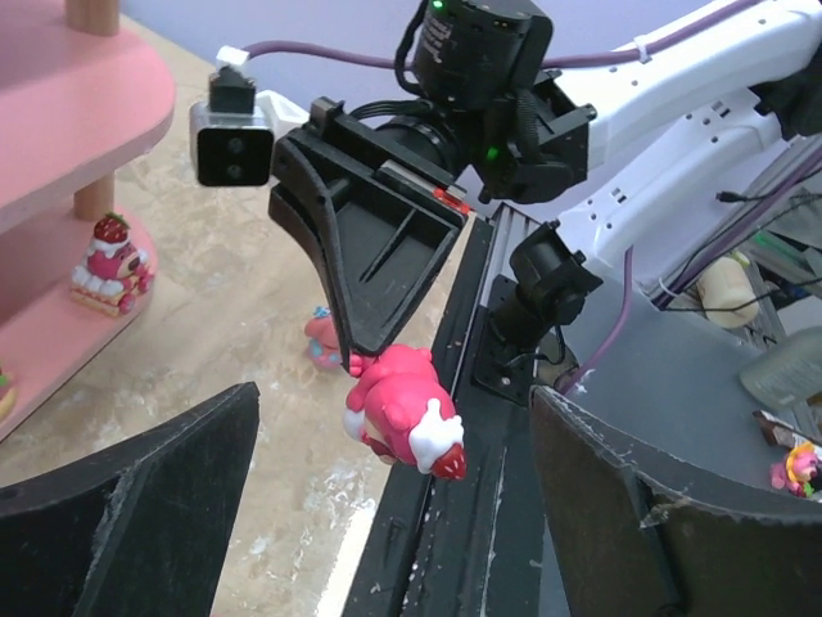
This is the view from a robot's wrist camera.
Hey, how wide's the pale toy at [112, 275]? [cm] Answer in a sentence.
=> To grasp the pale toy at [112, 275], the gripper must open about 5.4 cm.
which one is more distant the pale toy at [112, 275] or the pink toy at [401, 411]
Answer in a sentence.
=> In this photo, of the pale toy at [112, 275] and the pink toy at [401, 411], the more distant one is the pale toy.
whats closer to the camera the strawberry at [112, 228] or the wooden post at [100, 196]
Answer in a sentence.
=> The nearer to the camera, of the strawberry at [112, 228] and the wooden post at [100, 196], is the strawberry.
